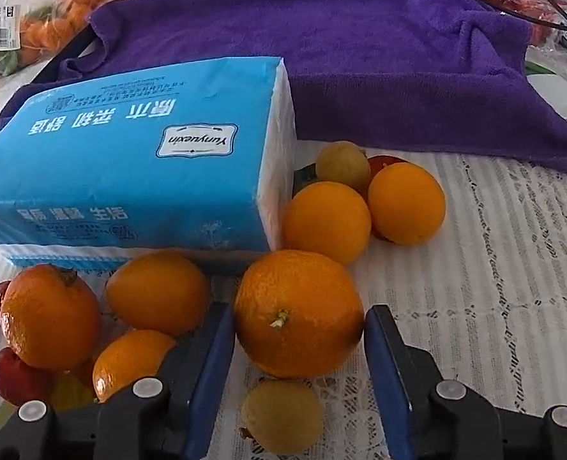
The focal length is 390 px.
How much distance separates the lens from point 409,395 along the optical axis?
7.5 cm

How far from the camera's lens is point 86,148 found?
139 mm

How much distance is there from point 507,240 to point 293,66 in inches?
7.14

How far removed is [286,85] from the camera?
166mm

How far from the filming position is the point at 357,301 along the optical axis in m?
0.120

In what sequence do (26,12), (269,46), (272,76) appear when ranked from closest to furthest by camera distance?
(272,76), (269,46), (26,12)

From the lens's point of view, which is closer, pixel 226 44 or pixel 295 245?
pixel 295 245

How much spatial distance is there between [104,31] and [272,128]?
11.39 inches

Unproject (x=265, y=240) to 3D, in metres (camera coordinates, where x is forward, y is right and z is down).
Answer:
(0.135, -0.006, 0.004)

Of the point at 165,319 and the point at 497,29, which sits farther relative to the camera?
the point at 497,29

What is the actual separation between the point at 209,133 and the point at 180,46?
0.223 meters

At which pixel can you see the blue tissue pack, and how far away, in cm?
(139, 158), 13.1 cm

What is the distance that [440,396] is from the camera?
0.073 m

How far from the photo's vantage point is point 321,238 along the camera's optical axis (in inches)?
5.67

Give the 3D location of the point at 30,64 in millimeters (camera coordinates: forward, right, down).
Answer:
(372, -305, -193)

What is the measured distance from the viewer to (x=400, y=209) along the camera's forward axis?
15.0 cm

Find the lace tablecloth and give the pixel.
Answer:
(516, 292)

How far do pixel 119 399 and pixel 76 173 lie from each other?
0.094 m

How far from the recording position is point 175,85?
153 millimetres
